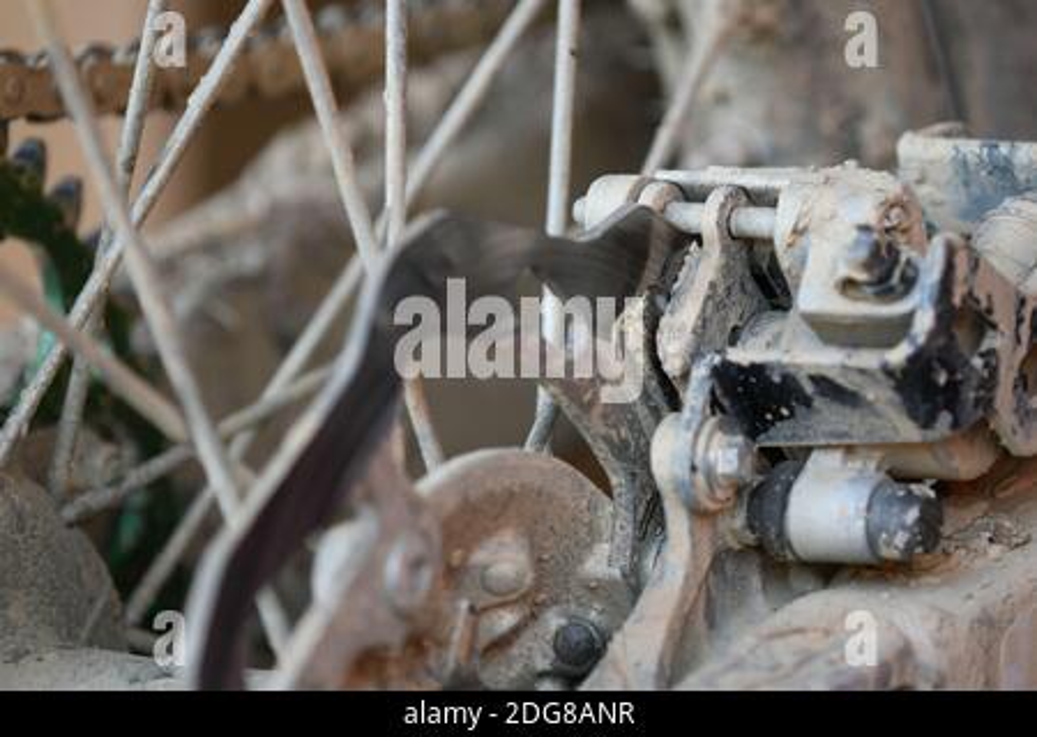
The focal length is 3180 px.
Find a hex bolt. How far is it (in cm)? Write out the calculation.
Pixel: (722, 464)
Edge pixels: (715, 510), (727, 418)
Apparent size = √((727 − 715)² + (510 − 418)²) = 93 px
True size ≈ 1.4 cm
Distance from the camera = focal length × true size ÷ apparent size = 3180 × 1.4 ÷ 93 = 47.9 cm
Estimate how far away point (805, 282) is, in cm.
49.6
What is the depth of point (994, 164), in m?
0.577
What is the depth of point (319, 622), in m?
0.448
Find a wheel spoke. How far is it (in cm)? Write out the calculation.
Pixel: (690, 88)
Edge pixels: (648, 173), (722, 10)
Apparent size = √((722 − 648)² + (173 − 10)²) = 179 px
True size ≈ 4.0 cm
Distance from the camera = focal length × true size ÷ apparent size = 3180 × 4.0 ÷ 179 = 71.1 cm
